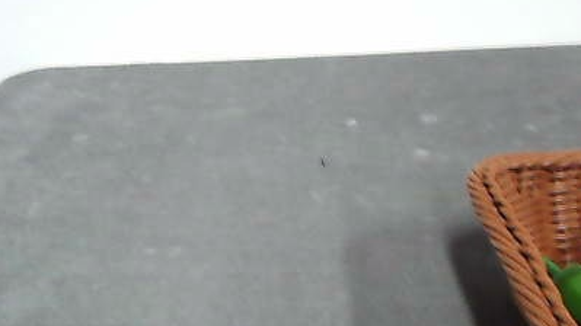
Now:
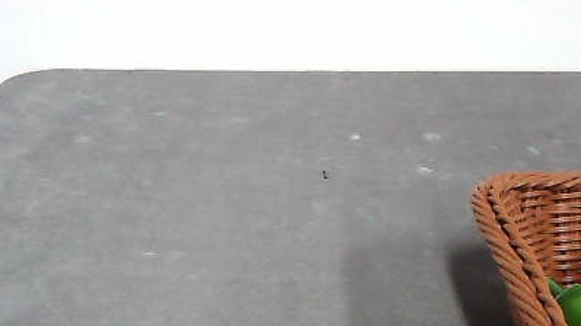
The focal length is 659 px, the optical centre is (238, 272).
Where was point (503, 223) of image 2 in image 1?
[499, 206]
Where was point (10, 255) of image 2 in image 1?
[14, 258]
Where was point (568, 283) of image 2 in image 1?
[567, 261]
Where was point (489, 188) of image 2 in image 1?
[485, 171]
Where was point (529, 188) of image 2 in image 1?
[524, 168]
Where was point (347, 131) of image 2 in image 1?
[344, 117]
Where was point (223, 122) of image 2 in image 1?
[220, 114]
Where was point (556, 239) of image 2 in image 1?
[555, 218]
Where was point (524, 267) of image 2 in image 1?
[521, 249]
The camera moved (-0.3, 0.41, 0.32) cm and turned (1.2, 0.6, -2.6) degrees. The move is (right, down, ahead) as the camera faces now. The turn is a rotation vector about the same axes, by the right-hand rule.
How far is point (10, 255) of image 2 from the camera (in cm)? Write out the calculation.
In image 1: (14, 258)
Lens distortion: small
Without the rotation = (14, 258) rotated by (-1.2, -0.6, 2.6) degrees = (7, 261)
Parallax in y = 261 − 255 = 6 px, too small to triangulate
Depth by eye ≈ 41.0 cm
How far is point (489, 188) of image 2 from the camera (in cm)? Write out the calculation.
In image 1: (485, 171)
Lens distortion: small
Without the rotation = (485, 171) rotated by (-1.2, -0.6, 2.6) degrees = (480, 197)
Parallax in x = 480 − 489 = -9 px, too small to triangulate
Depth by eye ≈ 33.9 cm
